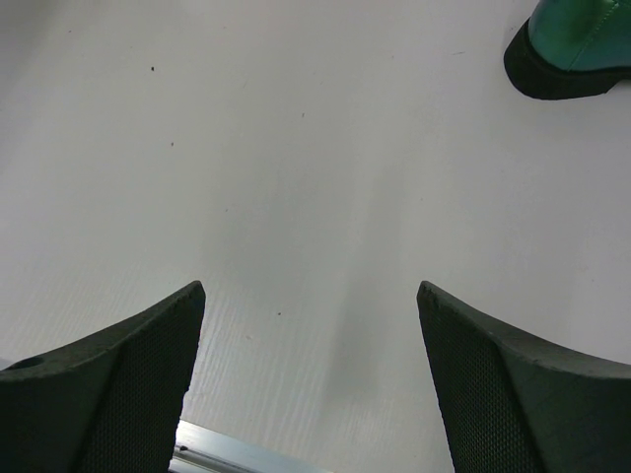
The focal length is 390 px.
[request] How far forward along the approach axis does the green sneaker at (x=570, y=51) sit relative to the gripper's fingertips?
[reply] 22.6 cm
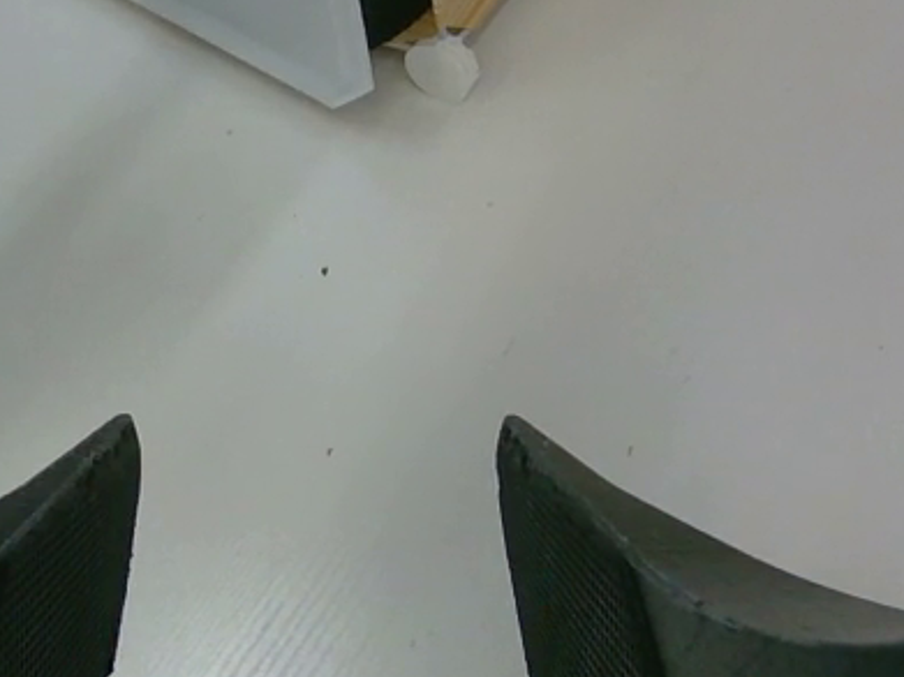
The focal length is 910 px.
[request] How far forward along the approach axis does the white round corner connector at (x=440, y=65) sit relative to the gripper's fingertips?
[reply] 29.1 cm
